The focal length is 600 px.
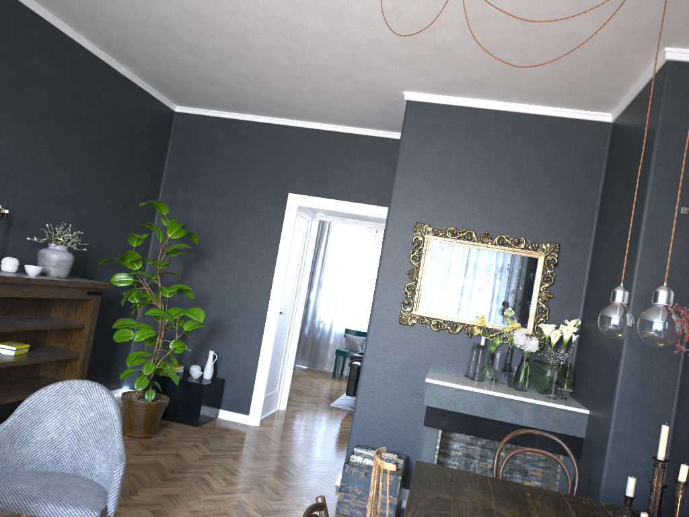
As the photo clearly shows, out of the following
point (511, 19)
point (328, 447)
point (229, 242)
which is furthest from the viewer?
point (229, 242)

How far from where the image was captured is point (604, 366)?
3438 mm

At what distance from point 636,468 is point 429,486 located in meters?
1.39

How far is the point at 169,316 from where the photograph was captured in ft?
15.6

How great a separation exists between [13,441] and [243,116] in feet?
13.5

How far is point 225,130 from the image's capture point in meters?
6.04

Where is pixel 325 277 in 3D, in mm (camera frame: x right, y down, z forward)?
(-323, 156, 10408)

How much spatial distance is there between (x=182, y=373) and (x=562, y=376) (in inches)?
137

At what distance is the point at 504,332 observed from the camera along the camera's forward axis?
429cm

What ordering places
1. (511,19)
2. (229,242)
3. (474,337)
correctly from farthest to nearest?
1. (229,242)
2. (474,337)
3. (511,19)

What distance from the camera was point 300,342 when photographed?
1040 centimetres

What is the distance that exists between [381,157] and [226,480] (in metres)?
3.22

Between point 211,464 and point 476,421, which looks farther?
point 211,464

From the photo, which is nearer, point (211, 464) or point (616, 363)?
point (616, 363)

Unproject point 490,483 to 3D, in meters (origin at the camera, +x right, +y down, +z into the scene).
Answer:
(0.63, 0.93, 2.57)

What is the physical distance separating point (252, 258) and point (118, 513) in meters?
2.98

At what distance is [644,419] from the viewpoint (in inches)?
122

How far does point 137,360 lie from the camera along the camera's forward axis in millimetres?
4755

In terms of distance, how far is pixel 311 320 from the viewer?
1039cm

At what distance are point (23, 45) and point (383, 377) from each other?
11.2 feet

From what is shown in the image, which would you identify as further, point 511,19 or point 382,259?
point 382,259

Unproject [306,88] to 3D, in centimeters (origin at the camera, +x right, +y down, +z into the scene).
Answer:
(-31, -146, 486)

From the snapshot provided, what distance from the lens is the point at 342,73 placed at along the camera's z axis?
14.4 feet
